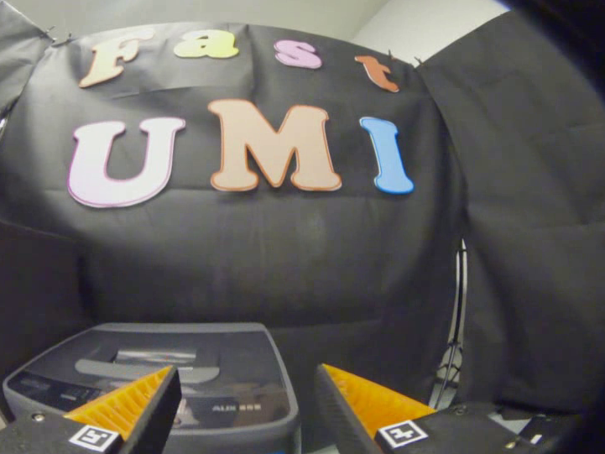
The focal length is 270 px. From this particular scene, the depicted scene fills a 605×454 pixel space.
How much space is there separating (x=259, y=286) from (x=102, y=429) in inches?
20.66

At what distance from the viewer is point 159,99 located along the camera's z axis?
0.600 metres

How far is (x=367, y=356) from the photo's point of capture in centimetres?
60.7

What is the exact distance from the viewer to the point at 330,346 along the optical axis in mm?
578

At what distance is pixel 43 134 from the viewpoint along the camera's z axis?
1.418 ft

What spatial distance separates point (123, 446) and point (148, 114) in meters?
0.759

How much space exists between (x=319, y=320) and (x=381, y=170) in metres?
0.492

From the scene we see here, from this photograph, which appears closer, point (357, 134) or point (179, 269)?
point (179, 269)

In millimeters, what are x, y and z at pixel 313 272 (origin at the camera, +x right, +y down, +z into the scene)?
(26, 116, 612)

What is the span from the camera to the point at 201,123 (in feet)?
2.030

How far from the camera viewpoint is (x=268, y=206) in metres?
0.617

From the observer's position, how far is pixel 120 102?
1.821 feet

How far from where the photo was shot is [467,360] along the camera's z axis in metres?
0.751

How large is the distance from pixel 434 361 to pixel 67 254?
102.4cm

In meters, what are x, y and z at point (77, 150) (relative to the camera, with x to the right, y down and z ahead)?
(-0.527, -0.240, 0.481)

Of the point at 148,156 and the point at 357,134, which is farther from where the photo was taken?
the point at 357,134
